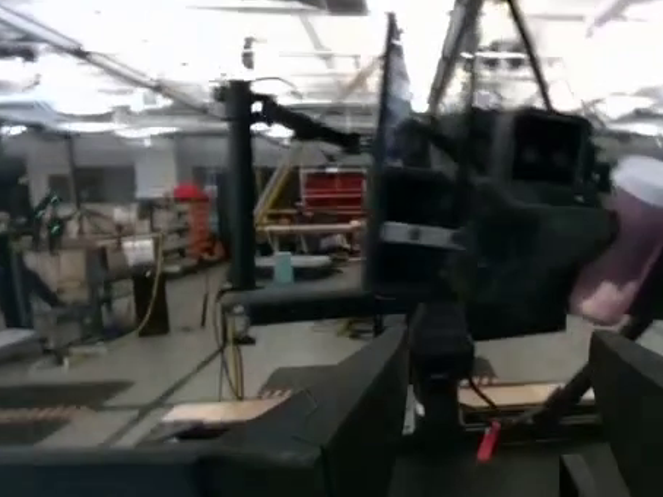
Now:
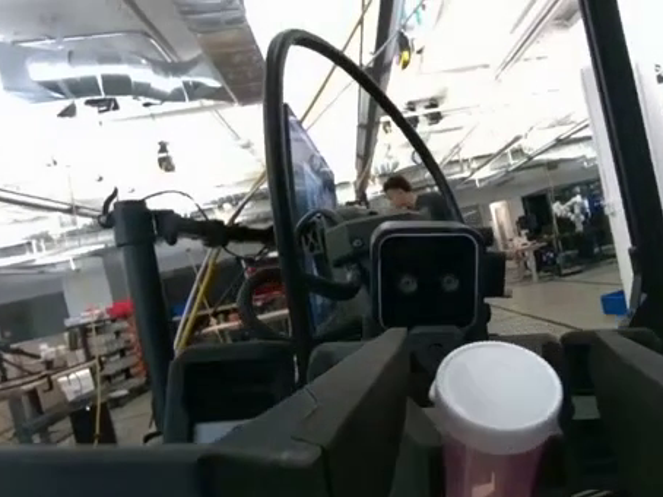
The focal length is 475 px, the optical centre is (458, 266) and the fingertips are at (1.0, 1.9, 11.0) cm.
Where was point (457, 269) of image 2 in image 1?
[567, 150]
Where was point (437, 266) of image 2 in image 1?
[552, 145]
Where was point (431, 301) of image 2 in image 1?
[545, 170]
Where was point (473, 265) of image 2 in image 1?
[579, 146]
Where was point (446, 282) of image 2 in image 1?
[556, 160]
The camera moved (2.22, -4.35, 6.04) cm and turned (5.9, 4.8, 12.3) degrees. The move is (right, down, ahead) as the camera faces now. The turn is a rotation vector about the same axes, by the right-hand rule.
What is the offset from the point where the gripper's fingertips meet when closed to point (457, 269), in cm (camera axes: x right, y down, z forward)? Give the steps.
In image 1: (567, 150)
Lens distortion: small
Corrected for the turn = (567, 150) rotated by (-5.9, -4.8, -12.3) degrees = (503, 186)
Disparity in y = 186 - 269 = -83 px
Pixels from centre = 186 - 266 = -80 px
Depth = (focal length * move down - pixels from centre * move ahead) / disparity = (475 * (-4.35) - (-80) * 6.04) / (-83) = (-2066.25 - (-483.2)) / (-83) = -1583.05 / (-83) = 19.1 cm
Right of the camera = (x - centre x) * depth / focal length = (457 - 458) * 19.1 / 475 = 0.0 cm
Down from the camera = (y - centre y) * depth / focal length = (269 - 266) * 19.1 / 475 = 0.1 cm
From the fingertips = (right, down, depth) - fingertips = (0.0, 0.1, 19.1) - (1.0, 1.9, 11.0) = (-1.0, -1.8, 8.1) cm
Between the fingers? no
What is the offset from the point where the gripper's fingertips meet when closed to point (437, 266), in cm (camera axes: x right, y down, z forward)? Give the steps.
In image 1: (552, 145)
Lens distortion: small
Corrected for the turn = (552, 145) rotated by (-5.9, -4.8, -12.3) degrees = (488, 184)
Disparity in y = 184 - 266 = -82 px
Pixels from centre = 184 - 266 = -82 px
Depth = (focal length * move down - pixels from centre * move ahead) / disparity = (475 * (-4.35) - (-82) * 6.04) / (-82) = (-2066.25 - (-495.28)) / (-82) = -1570.97 / (-82) = 19.2 cm
Right of the camera = (x - centre x) * depth / focal length = (437 - 458) * 19.2 / 475 = -0.8 cm
Down from the camera = (y - centre y) * depth / focal length = (266 - 266) * 19.2 / 475 = 0.0 cm
From the fingertips = (right, down, depth) - fingertips = (-0.8, 0.0, 19.2) - (1.0, 1.9, 11.0) = (-1.8, -1.9, 8.2) cm
Between the fingers? no
